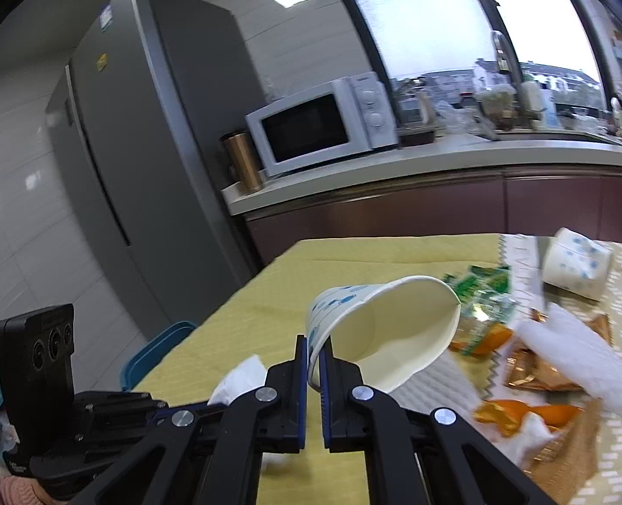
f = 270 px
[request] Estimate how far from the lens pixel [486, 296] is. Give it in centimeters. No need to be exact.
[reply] The camera is 17cm from pixel [486, 296].
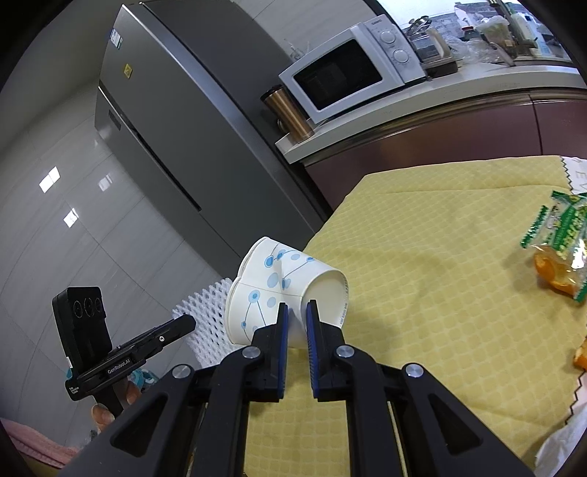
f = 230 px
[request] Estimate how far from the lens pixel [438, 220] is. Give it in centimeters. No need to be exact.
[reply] The camera is 21cm from pixel [438, 220].
